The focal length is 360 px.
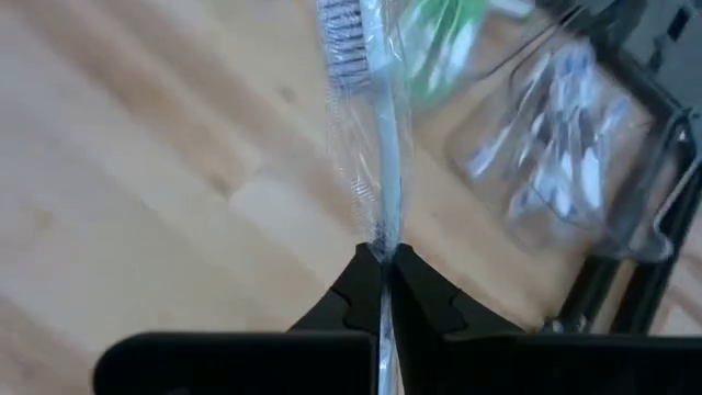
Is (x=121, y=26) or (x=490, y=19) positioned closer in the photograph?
(x=121, y=26)

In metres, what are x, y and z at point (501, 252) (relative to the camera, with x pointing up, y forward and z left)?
(-0.050, 0.330, -0.140)

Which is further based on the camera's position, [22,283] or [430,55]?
[430,55]

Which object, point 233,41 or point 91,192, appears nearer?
point 91,192

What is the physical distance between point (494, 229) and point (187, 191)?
0.880 feet

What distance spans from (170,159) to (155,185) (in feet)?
0.075

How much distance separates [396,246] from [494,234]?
261mm

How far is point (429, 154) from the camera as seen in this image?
0.331 metres

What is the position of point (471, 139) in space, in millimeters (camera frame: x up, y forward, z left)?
(57, 343, -116)

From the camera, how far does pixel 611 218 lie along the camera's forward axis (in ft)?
1.193

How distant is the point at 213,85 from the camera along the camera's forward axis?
28.9 cm

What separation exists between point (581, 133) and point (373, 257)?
0.329 meters

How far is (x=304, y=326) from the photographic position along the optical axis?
6.1cm

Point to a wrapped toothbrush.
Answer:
(368, 131)

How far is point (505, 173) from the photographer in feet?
1.096

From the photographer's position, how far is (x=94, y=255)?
24.2 centimetres

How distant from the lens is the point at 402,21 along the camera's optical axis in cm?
31.3

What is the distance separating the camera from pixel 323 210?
293 mm
